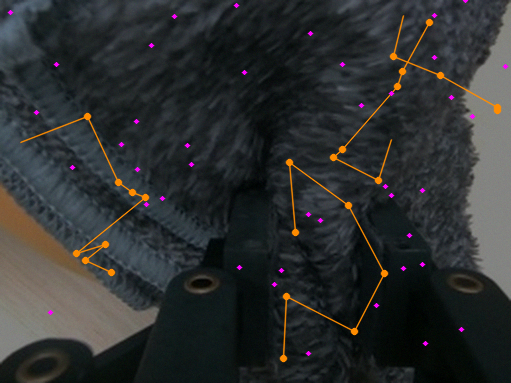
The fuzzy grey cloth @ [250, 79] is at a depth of 0.080 m.
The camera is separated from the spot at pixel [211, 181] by 0.086 m.
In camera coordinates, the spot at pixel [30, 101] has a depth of 0.068 m.
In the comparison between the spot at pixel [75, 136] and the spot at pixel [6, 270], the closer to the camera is the spot at pixel [75, 136].
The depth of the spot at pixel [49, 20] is 0.064 m.
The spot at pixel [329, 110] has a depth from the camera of 0.081 m.
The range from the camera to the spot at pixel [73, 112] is 0.071 m.
